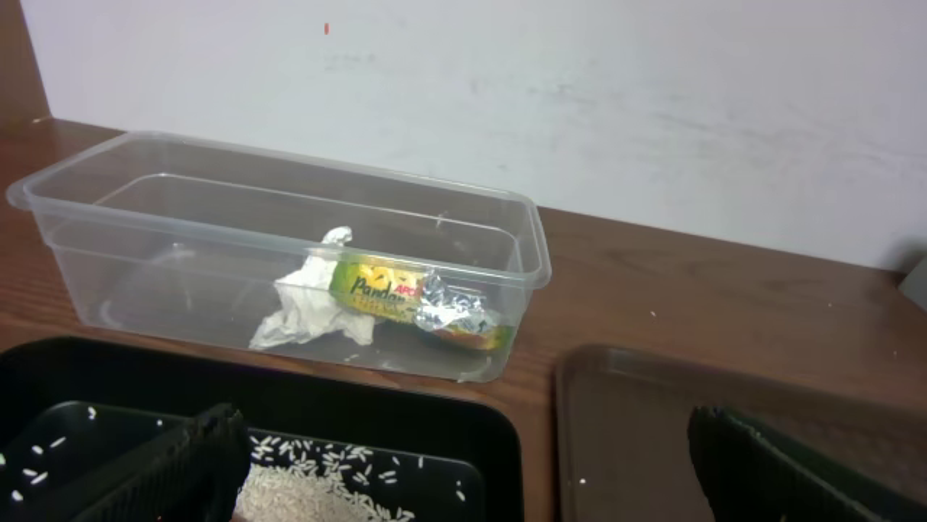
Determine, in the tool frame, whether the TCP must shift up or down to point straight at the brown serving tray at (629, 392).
down

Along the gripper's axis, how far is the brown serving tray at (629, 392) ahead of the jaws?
approx. 20.2cm

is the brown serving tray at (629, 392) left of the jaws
no

